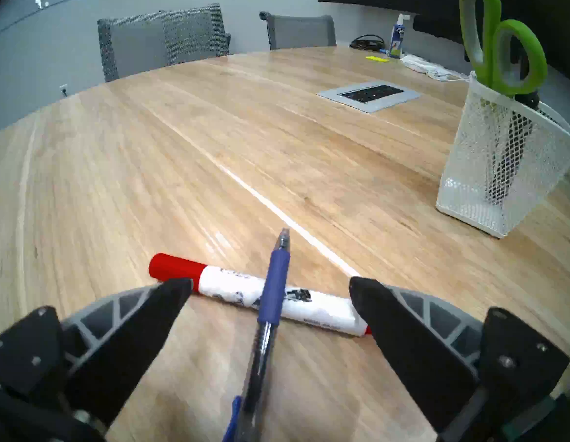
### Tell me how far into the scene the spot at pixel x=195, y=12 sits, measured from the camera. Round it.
About 71 cm

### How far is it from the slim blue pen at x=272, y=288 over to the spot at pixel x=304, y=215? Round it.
About 9 cm

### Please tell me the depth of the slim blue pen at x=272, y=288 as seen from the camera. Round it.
About 12 cm

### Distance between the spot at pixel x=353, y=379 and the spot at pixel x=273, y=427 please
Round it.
About 5 cm

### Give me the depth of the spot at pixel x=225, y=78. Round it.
About 50 cm

